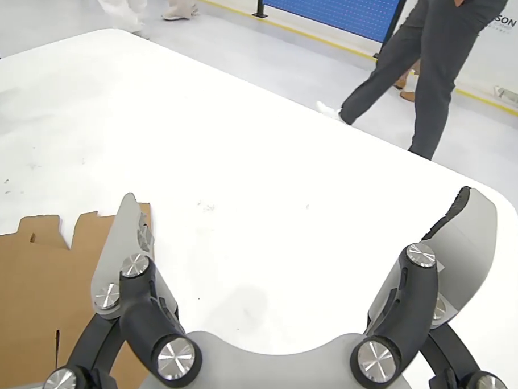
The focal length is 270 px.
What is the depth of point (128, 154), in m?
0.388
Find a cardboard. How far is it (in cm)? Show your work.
Location: (33, 309)
Edge pixels: (15, 388), (55, 215)
Span in pixels = sqrt((55 - 15)^2 + (388 - 215)^2) = 178 px
Real span: about 16.7 cm
Depth = focal length * real span / span in pixels = 270 * 16.7 / 178 = 25.3 cm
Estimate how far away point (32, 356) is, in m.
0.214
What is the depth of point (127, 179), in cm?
35.8
